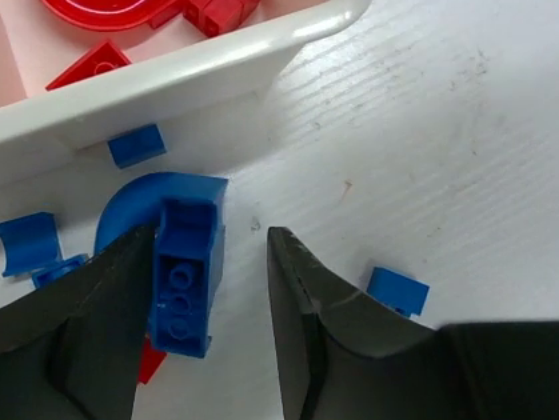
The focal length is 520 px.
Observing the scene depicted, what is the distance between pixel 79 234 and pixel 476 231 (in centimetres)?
12.7

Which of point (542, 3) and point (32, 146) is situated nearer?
point (32, 146)

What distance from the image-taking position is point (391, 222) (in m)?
0.172

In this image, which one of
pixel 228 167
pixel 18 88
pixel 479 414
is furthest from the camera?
pixel 228 167

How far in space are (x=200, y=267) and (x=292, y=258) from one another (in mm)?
34

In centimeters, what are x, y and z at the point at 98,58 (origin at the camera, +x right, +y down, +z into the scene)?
(-5.4, -4.5, 14.8)

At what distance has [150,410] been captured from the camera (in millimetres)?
157

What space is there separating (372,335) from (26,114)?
75 millimetres

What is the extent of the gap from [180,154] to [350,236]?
6.0 centimetres

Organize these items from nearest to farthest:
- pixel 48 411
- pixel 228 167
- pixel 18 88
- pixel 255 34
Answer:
pixel 48 411 < pixel 255 34 < pixel 18 88 < pixel 228 167

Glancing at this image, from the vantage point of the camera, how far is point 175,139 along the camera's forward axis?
163mm

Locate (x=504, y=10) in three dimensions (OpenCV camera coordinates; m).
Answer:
(0.078, -0.069, 0.182)

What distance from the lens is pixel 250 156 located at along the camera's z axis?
0.546 feet

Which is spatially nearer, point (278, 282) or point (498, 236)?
point (278, 282)

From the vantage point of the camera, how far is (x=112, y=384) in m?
0.096

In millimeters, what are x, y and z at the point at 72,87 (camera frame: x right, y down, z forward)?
(-41, -24, 99)

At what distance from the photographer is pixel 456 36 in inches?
7.06

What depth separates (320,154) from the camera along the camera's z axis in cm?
17.0

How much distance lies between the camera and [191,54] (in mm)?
103

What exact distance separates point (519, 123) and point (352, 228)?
6.8 centimetres

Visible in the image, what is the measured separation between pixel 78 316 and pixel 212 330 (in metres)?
0.083

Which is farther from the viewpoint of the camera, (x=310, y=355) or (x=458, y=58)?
(x=458, y=58)

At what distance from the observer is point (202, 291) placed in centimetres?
14.0
